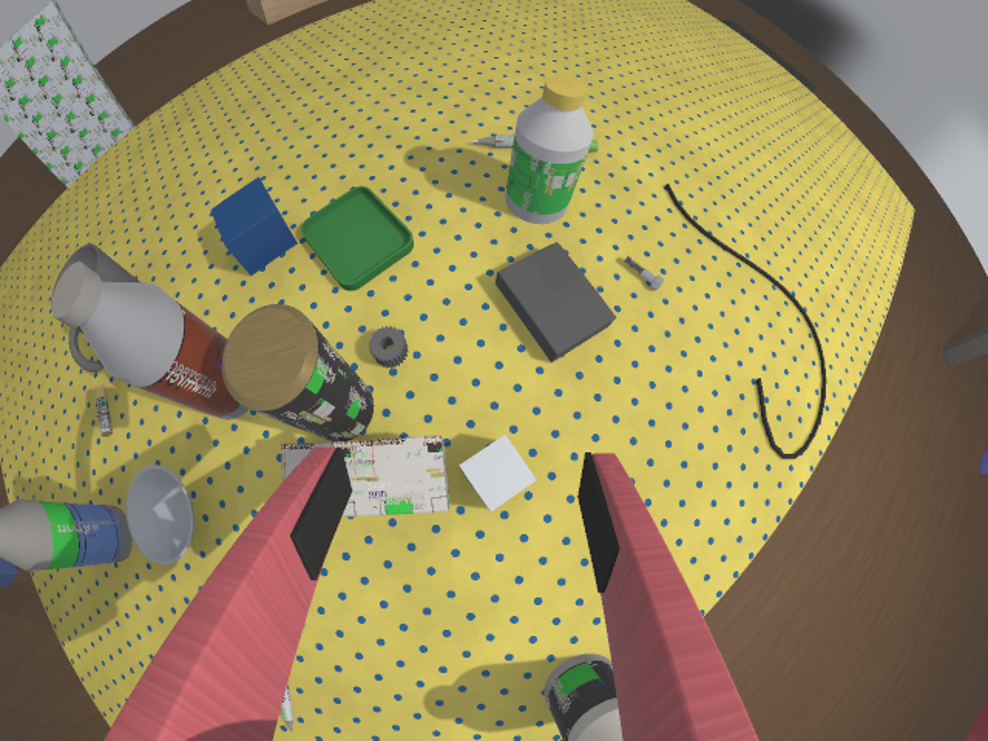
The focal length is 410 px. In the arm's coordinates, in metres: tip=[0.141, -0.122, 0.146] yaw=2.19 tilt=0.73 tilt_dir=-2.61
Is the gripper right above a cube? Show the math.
Cube: pixel (497, 473)
Going straight down, the gripper lands at: (462, 480)
Offset right in the picture ≈ 0.022 m
Offset up in the picture ≈ 0.005 m
Picture right, in the arm's axes = (cos(yaw), sin(yaw)) = (cos(2.19), sin(2.19)) = (-0.580, 0.814)
Picture up, in the arm's axes = (-sin(yaw), cos(yaw)) = (-0.814, -0.580)
Move = offset right × picture right + offset up × picture up = 0.022 × (-0.580, 0.814) + 0.005 × (-0.814, -0.580) = (-0.017, 0.015) m
Target = tip + move = (0.141, -0.122) + (-0.017, 0.015) = (0.124, -0.107) m
Distance to move = √((-0.017)² + 0.015²) = 0.023 m
Lined up (within 0.02 m)? 0.023 ≥ 0.02, so no
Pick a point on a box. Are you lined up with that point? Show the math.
Box: pixel (388, 474)
Going straight down, the gripper lands at: (462, 480)
Offset right in the picture ≈ -0.046 m
Offset up in the picture ≈ 0.001 m
Picture right, in the arm's axes = (cos(yaw), sin(yaw)) = (cos(2.19), sin(2.19)) = (-0.580, 0.814)
Picture up, in the arm's axes = (-sin(yaw), cos(yaw)) = (-0.814, -0.580)
Move = offset right × picture right + offset up × picture up = -0.046 × (-0.580, 0.814) + 0.001 × (-0.814, -0.580) = (0.026, -0.038) m
Target = tip + move = (0.141, -0.122) + (0.026, -0.038) = (0.167, -0.160) m
Distance to move = √(0.026² + (-0.038)²) = 0.046 m
Lined up (within 0.02 m)? 0.046 ≥ 0.02, so no
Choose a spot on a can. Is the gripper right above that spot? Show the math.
Can: pixel (295, 375)
Going straight down, the gripper lands at: (462, 480)
Offset right in the picture ≈ -0.076 m
Offset up in the picture ≈ 0.040 m
Picture right, in the arm's axes = (cos(yaw), sin(yaw)) = (cos(2.19), sin(2.19)) = (-0.580, 0.814)
Picture up, in the arm's axes = (-sin(yaw), cos(yaw)) = (-0.814, -0.580)
Move = offset right × picture right + offset up × picture up = -0.076 × (-0.580, 0.814) + 0.040 × (-0.814, -0.580) = (0.012, -0.085) m
Target = tip + move = (0.141, -0.122) + (0.012, -0.085) = (0.153, -0.207) m
Distance to move = √(0.012² + (-0.085)²) = 0.086 m
Lined up (within 0.02 m)? 0.086 ≥ 0.02, so no
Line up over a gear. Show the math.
Gear: pixel (386, 340)
Going straight down, the gripper lands at: (462, 480)
Offset right in the picture ≈ -0.061 m
Offset up in the picture ≈ 0.102 m
Picture right, in the arm's axes = (cos(yaw), sin(yaw)) = (cos(2.19), sin(2.19)) = (-0.580, 0.814)
Picture up, in the arm's axes = (-sin(yaw), cos(yaw)) = (-0.814, -0.580)
Move = offset right × picture right + offset up × picture up = -0.061 × (-0.580, 0.814) + 0.102 × (-0.814, -0.580) = (-0.048, -0.109) m
Target = tip + move = (0.141, -0.122) + (-0.048, -0.109) = (0.093, -0.231) m
Distance to move = √((-0.048)² + (-0.109)²) = 0.119 m
Lined up before moving (within 0.02 m)? 0.119 ≥ 0.02, so no
